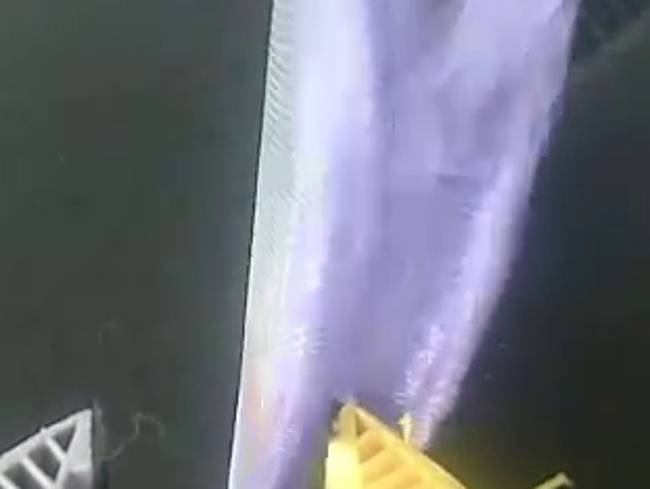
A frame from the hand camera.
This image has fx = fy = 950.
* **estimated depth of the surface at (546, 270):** 32.0 cm
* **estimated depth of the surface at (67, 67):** 39.0 cm
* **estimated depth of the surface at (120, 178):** 37.1 cm
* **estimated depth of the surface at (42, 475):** 11.1 cm
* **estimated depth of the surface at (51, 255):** 36.8 cm
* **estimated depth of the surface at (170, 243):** 35.9 cm
